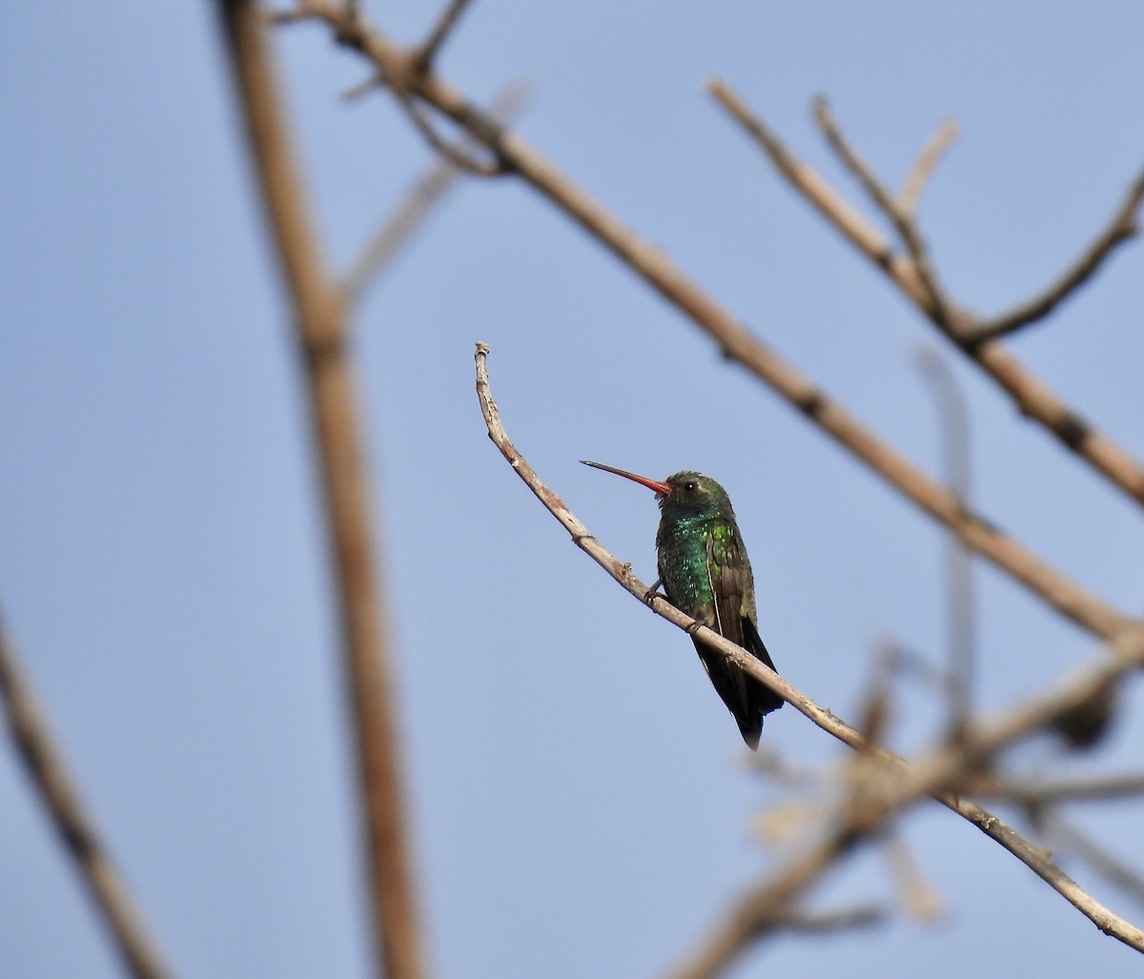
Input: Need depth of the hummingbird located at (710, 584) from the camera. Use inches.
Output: 18.5
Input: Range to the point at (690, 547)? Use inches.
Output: 18.7
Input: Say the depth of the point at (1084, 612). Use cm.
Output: 21.5
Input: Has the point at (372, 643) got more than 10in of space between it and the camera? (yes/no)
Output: No
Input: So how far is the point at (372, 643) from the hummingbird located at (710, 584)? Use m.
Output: 0.274
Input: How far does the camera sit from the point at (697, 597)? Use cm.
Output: 46.8
